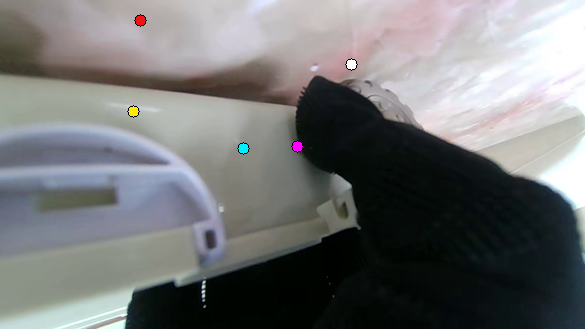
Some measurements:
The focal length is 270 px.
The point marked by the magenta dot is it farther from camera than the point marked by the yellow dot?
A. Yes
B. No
A
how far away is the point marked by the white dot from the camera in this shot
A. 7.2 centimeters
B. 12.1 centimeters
B
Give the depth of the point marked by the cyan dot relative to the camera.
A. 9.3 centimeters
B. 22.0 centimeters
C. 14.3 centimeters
A
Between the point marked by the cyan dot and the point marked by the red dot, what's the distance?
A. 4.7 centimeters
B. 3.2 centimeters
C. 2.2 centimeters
A
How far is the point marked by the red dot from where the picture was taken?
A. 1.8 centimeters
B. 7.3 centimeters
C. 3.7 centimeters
B
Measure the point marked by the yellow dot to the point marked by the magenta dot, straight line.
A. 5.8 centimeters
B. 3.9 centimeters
A
